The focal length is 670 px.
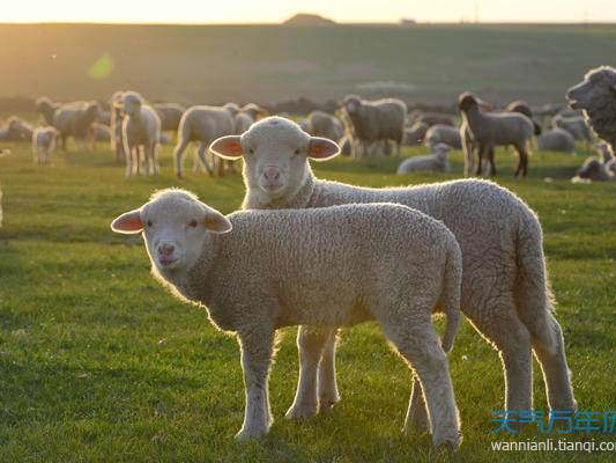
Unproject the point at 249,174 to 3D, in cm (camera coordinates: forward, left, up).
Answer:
(530, 47, 45)

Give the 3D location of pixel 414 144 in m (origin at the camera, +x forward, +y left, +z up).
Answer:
(33.10, -5.25, 4.31)

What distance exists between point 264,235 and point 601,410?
2674 mm

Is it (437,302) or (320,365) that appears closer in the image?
(437,302)

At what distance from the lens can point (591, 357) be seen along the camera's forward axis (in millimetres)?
5931

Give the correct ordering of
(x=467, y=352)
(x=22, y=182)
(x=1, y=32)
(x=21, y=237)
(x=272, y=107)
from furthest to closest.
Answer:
(x=1, y=32)
(x=272, y=107)
(x=22, y=182)
(x=21, y=237)
(x=467, y=352)

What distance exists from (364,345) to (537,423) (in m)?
2.22

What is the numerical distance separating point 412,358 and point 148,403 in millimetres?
2185

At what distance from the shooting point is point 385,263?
4.02 m

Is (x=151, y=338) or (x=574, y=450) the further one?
(x=151, y=338)

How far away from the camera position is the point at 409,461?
3964 mm

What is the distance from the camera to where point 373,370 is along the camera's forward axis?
584 cm

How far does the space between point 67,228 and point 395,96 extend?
222ft

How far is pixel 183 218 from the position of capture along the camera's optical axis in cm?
428

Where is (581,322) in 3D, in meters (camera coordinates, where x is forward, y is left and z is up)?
(6.86, -2.78, -0.92)

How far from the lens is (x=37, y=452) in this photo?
13.9 feet

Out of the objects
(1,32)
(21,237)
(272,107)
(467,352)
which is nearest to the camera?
(467,352)

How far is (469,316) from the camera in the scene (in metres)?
4.44

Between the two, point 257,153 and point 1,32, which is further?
point 1,32

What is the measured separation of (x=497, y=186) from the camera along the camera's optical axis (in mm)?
4527

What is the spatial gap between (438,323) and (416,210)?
3324mm

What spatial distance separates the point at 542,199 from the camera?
46.4ft

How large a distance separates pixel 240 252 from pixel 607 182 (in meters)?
15.7
